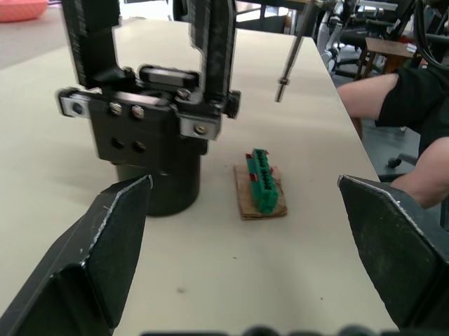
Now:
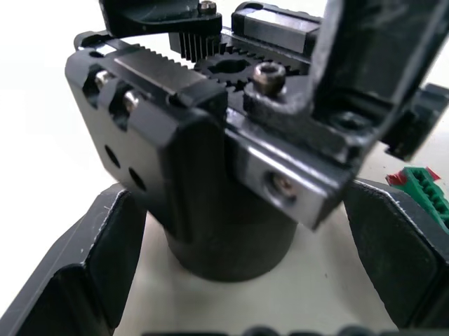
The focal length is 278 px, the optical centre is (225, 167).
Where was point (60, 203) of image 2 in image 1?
[59, 167]
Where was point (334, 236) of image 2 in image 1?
[213, 186]
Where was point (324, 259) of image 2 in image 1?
[205, 195]
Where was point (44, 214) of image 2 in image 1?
[49, 171]
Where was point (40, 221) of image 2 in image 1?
[47, 174]
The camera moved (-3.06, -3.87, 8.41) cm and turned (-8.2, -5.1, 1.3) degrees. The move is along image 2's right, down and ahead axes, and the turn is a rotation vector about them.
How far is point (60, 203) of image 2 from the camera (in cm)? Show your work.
Match in image 1: (59, 167)
Lens distortion: small
Corrected for the turn = (59, 167) rotated by (8.2, 5.1, -1.3) degrees = (89, 131)
Shift in y = 131 - 203 = -72 px
Pixels from centre = 131 - 167 = -36 px
Depth = (focal length * move down - pixels from centre * move ahead) / shift = (278 * (-3.87) - (-36) * 8.41) / (-72) = (-1075.86 - (-302.76)) / (-72) = -773.1 / (-72) = 10.7 cm
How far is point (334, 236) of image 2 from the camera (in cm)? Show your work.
Match in image 1: (213, 186)
Lens distortion: small
Corrected for the turn = (213, 186) rotated by (8.2, 5.1, -1.3) degrees = (238, 146)
Shift in x = 238 - 334 = -96 px
Pixels from centre = 238 - 225 = 13 px
Depth = (focal length * move right - pixels from centre * move ahead) / shift = (278 * (-3.06) - 13 * 8.41) / (-96) = (-850.68 - 109.33) / (-96) = -960.01 / (-96) = 10.0 cm
